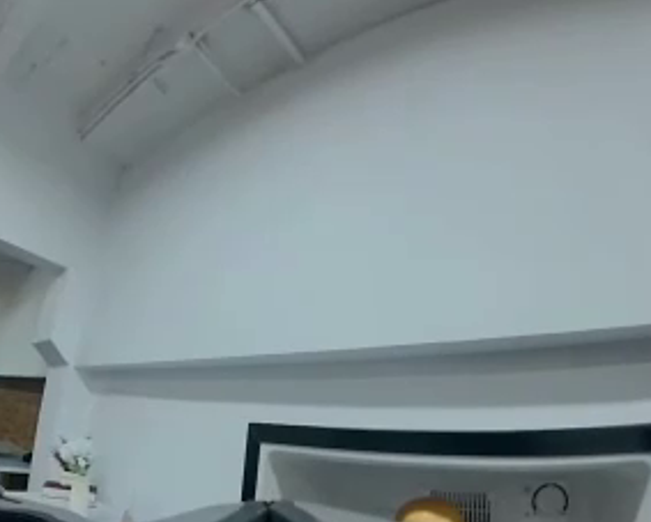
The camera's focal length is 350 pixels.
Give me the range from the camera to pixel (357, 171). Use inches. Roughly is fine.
56 in
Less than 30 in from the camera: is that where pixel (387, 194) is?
no
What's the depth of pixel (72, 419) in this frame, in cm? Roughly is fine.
163 cm
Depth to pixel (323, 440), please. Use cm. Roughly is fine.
33 cm
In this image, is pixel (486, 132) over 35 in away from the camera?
yes
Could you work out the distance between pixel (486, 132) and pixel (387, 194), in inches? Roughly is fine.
17 in
